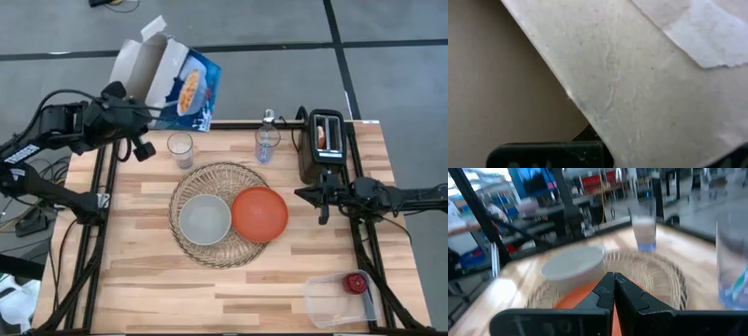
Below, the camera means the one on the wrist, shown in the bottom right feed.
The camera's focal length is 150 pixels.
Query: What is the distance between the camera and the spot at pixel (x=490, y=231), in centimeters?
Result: 66.6 cm
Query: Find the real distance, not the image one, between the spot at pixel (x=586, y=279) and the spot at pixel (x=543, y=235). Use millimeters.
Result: 889 mm
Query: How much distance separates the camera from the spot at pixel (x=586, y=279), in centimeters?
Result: 34.8 cm
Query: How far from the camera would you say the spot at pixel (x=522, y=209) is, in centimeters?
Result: 144.1 cm
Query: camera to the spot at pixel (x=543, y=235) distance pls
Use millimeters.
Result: 1122 mm
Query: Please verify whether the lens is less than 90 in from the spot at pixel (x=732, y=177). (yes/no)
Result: No
